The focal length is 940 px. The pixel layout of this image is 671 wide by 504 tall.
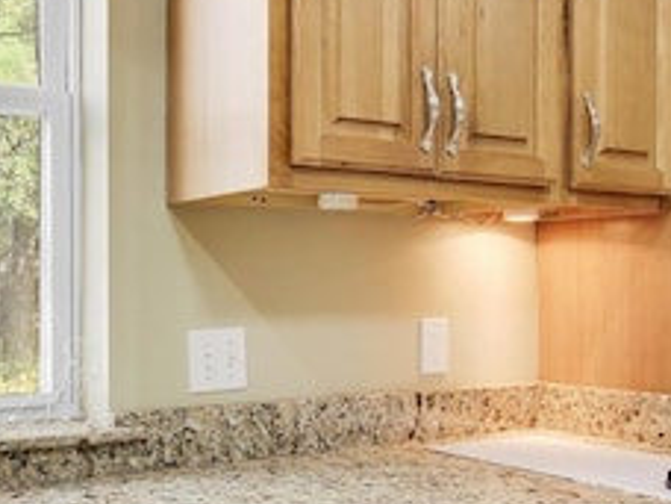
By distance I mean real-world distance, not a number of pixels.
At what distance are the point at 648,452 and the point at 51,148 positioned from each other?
1.29 metres

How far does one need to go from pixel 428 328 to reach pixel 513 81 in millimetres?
564

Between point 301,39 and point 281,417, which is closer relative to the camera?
point 301,39

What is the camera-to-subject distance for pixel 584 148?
6.07 ft

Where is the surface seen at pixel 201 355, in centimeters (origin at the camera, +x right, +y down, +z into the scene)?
(-25, 19, 169)

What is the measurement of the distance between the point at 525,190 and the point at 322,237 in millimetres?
379

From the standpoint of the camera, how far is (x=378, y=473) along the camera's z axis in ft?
5.40

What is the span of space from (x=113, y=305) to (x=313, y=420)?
0.47 meters

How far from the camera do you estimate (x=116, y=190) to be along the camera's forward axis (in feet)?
5.27

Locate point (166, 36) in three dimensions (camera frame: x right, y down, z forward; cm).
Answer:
(-31, -39, 167)

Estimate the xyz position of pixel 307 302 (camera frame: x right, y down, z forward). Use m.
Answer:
(-0.06, 0.10, 1.86)

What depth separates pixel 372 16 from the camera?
5.07 feet

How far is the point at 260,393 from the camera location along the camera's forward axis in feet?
5.82

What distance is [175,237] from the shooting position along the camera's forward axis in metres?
1.67

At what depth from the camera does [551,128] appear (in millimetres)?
1804

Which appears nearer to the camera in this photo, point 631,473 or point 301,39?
point 301,39

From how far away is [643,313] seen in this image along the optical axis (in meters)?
2.07

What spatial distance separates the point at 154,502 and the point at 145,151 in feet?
2.04

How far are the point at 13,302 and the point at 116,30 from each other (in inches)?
20.1

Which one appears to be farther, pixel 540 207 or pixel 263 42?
pixel 540 207

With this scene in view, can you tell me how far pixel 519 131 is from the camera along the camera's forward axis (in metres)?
1.75
